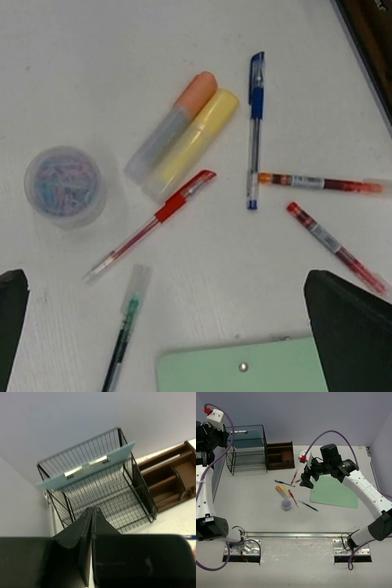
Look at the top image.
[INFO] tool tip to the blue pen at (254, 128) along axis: 10.2 inches
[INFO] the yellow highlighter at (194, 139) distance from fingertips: 11.0 inches
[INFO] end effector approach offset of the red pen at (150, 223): 7.3 inches
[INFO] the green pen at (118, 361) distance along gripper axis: 3.4 inches
